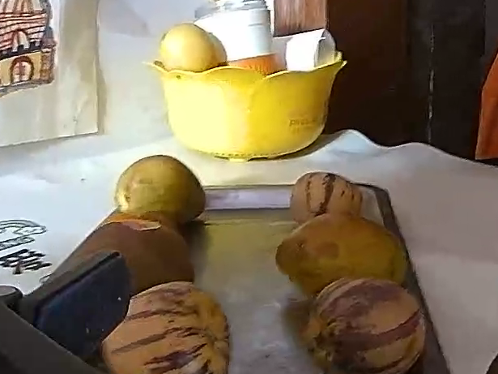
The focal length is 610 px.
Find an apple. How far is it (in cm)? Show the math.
Pixel: (189, 48)
Opposite edges: (158, 46), (223, 49)
Size in the image = sqrt((223 - 158)^2 + (49 - 46)^2) = 65 px
Physical size ≈ 6.4 cm
Depth = focal length * physical size / size in the image = 610 * 6.4 / 65 = 60.1 cm
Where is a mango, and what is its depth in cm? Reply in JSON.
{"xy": [343, 253], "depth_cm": 29.1}
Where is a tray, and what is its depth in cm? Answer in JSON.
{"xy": [254, 281], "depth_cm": 35.1}
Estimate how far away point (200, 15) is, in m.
0.620
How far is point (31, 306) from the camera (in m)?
0.085
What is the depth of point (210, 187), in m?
0.495
